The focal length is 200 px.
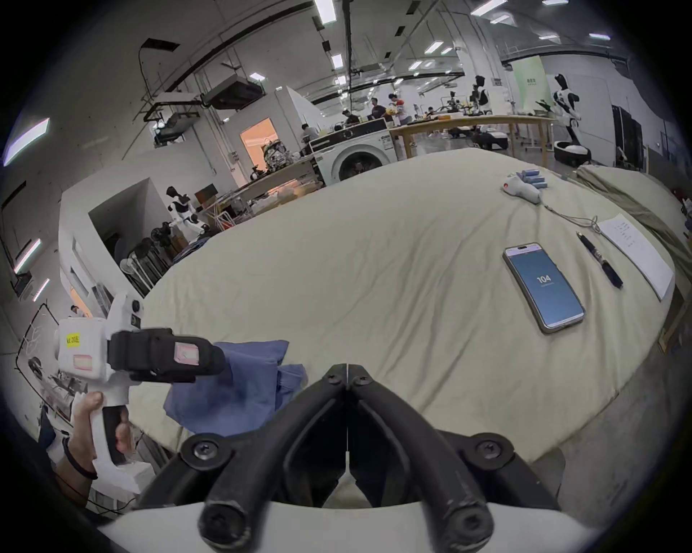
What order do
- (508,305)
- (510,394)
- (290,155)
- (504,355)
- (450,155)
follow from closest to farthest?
1. (510,394)
2. (504,355)
3. (508,305)
4. (450,155)
5. (290,155)

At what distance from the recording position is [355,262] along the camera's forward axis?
383mm

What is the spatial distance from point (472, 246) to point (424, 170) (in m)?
0.575

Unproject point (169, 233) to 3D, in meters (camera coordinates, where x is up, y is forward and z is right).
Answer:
(0.981, 3.447, -3.999)

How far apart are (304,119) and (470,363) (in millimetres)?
7207

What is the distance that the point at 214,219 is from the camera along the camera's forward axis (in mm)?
3838

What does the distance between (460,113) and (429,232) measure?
1903 mm

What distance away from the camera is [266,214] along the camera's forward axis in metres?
1.055

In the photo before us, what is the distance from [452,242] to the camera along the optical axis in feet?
1.064

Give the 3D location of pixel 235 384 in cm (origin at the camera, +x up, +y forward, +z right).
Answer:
(-14.0, 21.7, -14.4)

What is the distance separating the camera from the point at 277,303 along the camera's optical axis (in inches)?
14.61

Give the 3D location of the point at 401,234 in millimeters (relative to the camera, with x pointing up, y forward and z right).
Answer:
(85, 400, 113)

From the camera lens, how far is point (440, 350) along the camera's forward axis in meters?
0.203

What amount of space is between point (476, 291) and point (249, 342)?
35.6 centimetres

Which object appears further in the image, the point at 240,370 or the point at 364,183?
the point at 364,183

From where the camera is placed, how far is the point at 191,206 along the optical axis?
318.8 cm

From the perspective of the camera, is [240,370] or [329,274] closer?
[240,370]

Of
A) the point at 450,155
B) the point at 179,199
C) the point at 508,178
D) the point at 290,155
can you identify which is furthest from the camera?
the point at 179,199

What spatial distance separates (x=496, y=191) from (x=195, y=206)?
626.4cm

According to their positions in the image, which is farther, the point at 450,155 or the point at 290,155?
the point at 290,155

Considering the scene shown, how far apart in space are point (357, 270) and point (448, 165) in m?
0.664

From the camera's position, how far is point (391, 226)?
44.1 centimetres

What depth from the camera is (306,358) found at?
0.852 ft
